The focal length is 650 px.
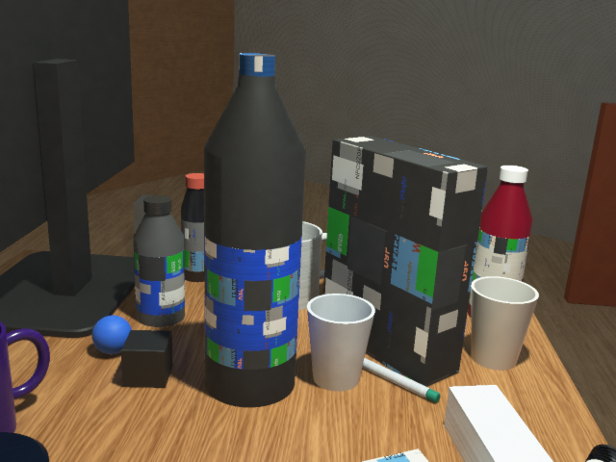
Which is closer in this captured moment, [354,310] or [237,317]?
[237,317]

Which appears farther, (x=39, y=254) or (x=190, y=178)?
(x=39, y=254)

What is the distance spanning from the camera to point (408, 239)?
0.621 m

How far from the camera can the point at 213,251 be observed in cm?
56.3

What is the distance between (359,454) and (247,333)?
14.0 cm

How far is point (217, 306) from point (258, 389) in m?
0.087

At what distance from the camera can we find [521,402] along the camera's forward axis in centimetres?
62.6

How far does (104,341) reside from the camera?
2.150 ft

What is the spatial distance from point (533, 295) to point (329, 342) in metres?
0.229

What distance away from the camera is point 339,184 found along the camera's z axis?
0.691 m

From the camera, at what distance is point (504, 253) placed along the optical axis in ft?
2.453

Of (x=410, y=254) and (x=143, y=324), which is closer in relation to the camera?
(x=410, y=254)

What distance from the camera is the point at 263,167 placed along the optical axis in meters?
0.526

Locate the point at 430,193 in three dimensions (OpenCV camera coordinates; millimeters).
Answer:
(111, -34, 589)

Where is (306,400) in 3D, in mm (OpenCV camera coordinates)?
(-1, 160, 613)

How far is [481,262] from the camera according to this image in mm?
768

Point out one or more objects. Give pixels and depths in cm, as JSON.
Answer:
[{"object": "bottle", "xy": [159, 266], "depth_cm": 71.3}, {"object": "cube", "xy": [146, 358], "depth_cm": 61.1}, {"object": "ball", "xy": [111, 334], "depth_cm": 65.6}]

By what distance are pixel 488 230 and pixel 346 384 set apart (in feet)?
0.848
